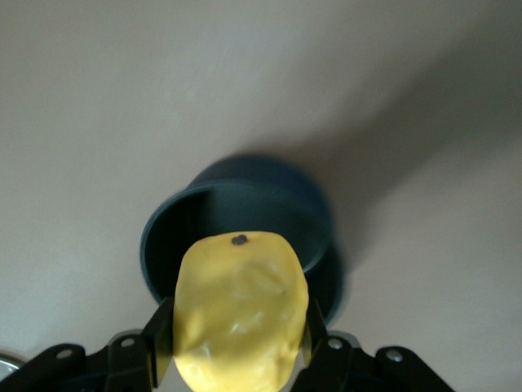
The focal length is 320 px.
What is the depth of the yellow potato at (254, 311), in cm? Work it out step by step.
Real size ≈ 5.6 cm
Opposite edges: (174, 311), (305, 311)
Size in pixels = 305 − 174 = 131 px
Distance = focal length × real size / size in pixels = 320 × 5.6 / 131 = 13.7 cm
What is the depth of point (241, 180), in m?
0.218
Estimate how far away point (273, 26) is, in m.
0.241
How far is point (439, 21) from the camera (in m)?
0.221
